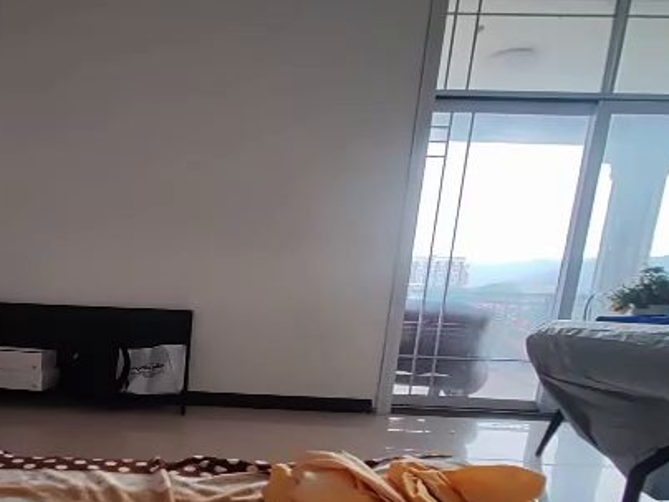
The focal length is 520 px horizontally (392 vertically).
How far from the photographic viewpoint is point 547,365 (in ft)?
6.036

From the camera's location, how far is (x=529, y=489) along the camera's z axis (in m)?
0.744

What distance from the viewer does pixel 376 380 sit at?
9.525ft

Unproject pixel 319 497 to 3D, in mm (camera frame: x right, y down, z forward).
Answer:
(-9, 440, 643)

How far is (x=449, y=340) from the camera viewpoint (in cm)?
346.2

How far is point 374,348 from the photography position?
2.864m

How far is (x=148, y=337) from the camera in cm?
242.6

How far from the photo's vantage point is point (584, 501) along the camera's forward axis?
7.250 meters

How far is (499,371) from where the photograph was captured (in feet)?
12.570

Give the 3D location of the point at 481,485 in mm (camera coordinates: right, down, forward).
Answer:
(216, 453, 754)

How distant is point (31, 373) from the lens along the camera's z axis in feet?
6.909

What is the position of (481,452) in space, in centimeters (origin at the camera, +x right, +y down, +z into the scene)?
(92.5, 169.1, 332.9)
